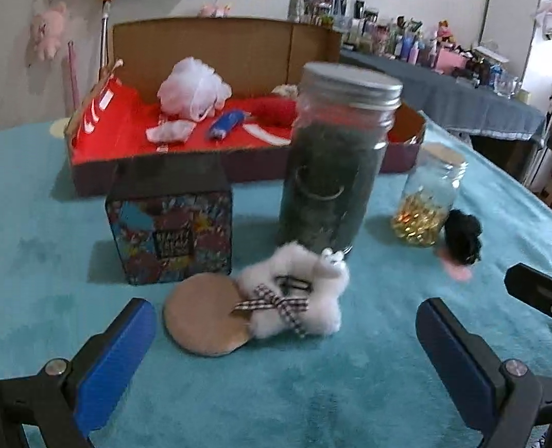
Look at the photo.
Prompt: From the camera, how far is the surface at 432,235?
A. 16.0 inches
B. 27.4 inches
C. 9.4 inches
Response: C

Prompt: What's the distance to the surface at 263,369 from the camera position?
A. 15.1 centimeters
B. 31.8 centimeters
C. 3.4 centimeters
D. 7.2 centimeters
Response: A

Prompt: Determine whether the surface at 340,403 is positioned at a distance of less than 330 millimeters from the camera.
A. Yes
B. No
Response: A

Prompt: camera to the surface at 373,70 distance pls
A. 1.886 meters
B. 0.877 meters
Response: B

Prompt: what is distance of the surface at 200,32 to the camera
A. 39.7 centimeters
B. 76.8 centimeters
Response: A

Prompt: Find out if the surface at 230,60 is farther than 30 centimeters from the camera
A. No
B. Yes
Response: B

